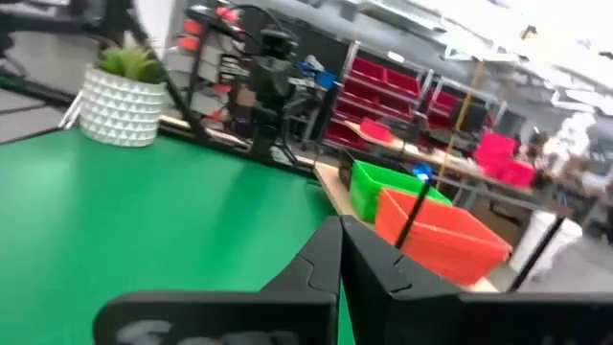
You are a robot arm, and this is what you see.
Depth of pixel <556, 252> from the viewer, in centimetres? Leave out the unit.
284.0
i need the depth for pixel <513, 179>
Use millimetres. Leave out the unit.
2773
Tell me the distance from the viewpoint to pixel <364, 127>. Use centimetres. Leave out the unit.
274.3
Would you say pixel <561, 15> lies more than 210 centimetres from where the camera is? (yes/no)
Yes
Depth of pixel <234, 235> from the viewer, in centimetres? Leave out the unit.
43.3
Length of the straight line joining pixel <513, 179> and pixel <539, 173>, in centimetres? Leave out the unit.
50.6
